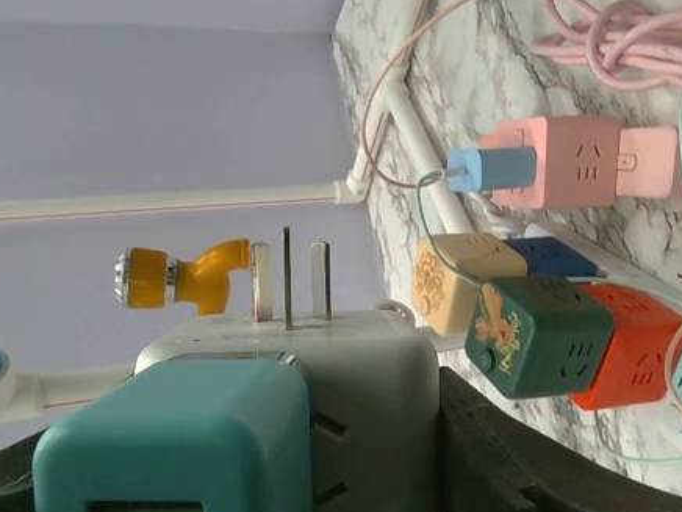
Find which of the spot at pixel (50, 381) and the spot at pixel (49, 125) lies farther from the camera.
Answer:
I'd go with the spot at pixel (49, 125).
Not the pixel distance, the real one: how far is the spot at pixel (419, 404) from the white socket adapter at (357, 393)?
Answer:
Just about 1.1 cm.
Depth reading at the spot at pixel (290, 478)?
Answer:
I'd estimate 8.1 cm.
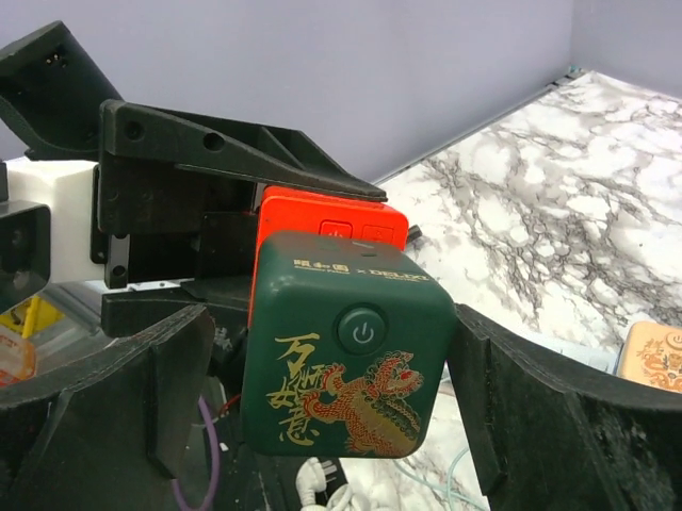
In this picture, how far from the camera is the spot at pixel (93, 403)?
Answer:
7.7 cm or so.
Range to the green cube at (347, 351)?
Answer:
Roughly 11.1 cm.
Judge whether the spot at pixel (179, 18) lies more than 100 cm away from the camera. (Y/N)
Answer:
N
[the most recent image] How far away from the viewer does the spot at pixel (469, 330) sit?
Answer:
I'd say 11.7 cm.
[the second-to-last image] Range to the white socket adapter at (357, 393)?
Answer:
10.4 cm, roughly.
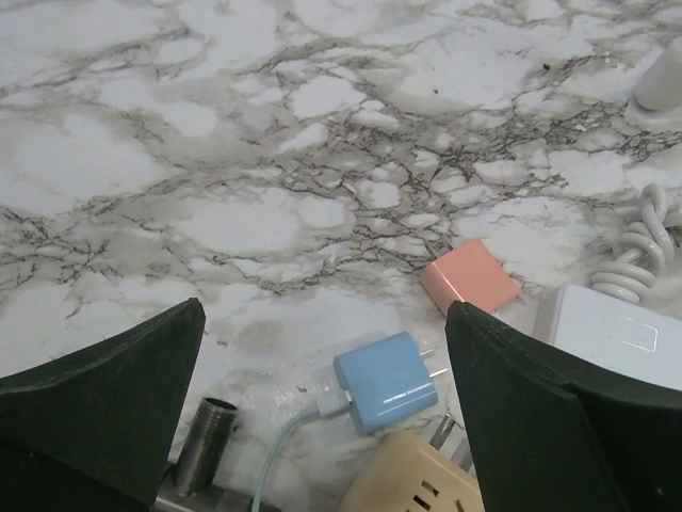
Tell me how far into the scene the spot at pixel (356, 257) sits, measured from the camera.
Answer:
The camera is 27.0 cm from the spot at pixel (356, 257).
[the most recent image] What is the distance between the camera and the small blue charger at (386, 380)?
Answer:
That's 21.1 cm.
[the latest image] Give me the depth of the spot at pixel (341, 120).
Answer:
31.5 cm from the camera.
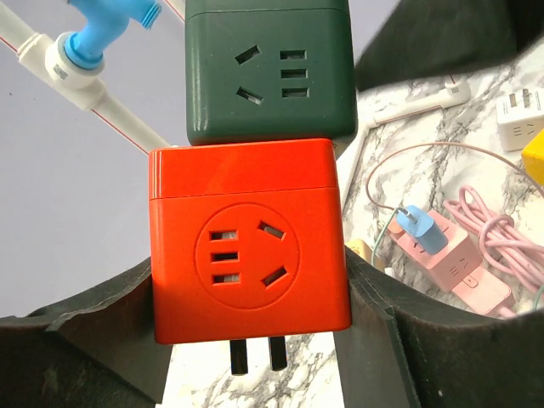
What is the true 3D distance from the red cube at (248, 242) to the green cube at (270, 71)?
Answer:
It's about 5.3 cm.
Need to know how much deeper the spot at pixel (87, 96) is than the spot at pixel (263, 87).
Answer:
The gap is 19.9 cm.
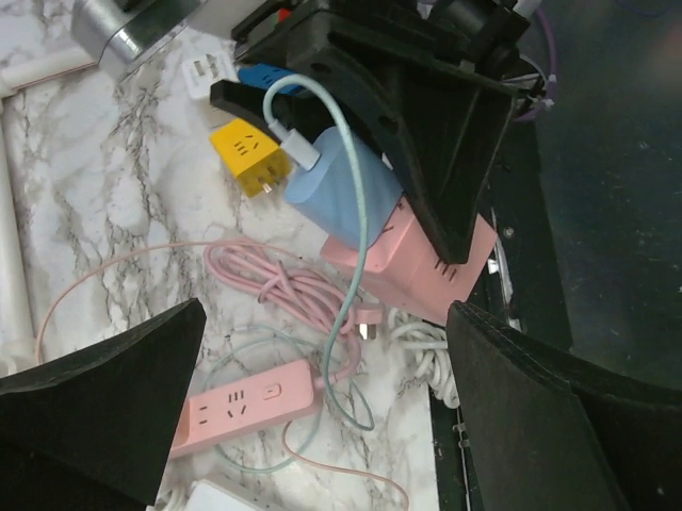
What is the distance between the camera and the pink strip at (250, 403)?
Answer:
Looks like 37.3 cm.
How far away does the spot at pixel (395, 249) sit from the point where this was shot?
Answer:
It's 18.8 cm away.
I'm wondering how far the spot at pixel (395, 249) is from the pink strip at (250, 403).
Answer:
It comes to 25.1 cm.
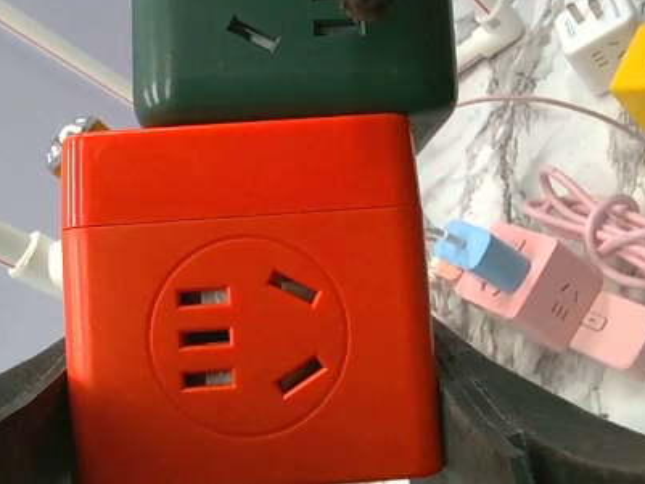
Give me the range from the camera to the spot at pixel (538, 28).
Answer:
Roughly 65.3 cm.
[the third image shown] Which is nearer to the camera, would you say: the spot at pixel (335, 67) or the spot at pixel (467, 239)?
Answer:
The spot at pixel (467, 239), by the look of it.
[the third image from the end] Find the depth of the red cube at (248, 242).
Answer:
9.8 cm.
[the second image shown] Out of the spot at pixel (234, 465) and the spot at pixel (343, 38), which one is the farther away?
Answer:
The spot at pixel (343, 38) is further.
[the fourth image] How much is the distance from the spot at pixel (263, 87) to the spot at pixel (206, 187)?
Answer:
They're about 3.5 cm apart.
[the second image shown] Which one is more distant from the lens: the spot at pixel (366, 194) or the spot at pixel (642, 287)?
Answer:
The spot at pixel (642, 287) is the farther one.
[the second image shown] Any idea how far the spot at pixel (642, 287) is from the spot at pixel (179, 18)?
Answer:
About 67.0 cm, straight-line.
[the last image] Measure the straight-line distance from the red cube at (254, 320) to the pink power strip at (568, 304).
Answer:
About 36.0 cm.
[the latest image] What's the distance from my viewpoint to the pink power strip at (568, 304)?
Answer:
Depth: 41.5 cm.
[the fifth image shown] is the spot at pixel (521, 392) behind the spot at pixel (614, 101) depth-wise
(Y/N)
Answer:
N
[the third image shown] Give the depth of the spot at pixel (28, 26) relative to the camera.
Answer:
It's about 33.7 cm away.
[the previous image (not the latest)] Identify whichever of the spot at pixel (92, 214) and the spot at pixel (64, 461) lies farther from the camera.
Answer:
The spot at pixel (92, 214) is deeper.
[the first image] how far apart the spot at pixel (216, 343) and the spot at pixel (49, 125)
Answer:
Around 83.4 cm, point to point.
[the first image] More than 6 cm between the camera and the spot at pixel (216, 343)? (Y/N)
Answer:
Y
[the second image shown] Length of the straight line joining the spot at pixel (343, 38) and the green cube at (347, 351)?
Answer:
Around 64.4 cm.
